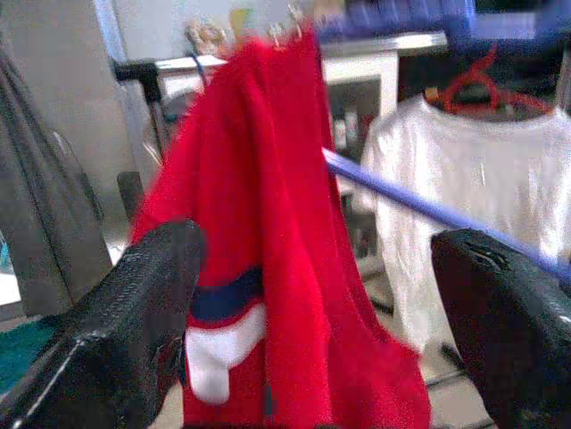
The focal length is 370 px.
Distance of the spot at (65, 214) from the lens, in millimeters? Maybe 1137 mm.
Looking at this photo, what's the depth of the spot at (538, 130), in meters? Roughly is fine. It's roughly 0.60 m from the lens.
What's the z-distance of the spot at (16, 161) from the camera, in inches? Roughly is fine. The depth is 42 in.
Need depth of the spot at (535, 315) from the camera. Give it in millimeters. Looks like 61 mm.
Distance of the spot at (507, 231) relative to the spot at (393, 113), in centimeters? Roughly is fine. Around 31 cm, point to point.
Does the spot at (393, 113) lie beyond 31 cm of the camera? Yes.
